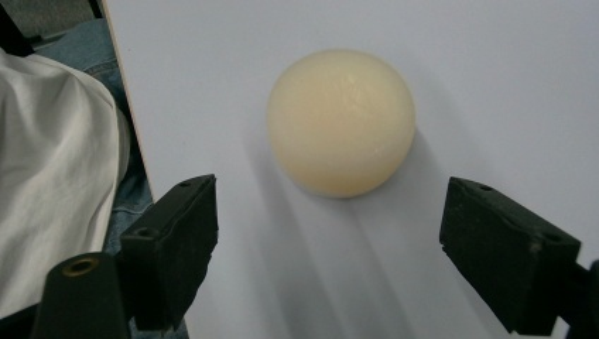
Prompt: What's the cream round soap @ x=342, y=119's width?
A) 11.6 centimetres
B) 6.2 centimetres
C) 21.7 centimetres
D) 3.3 centimetres
Response: B) 6.2 centimetres

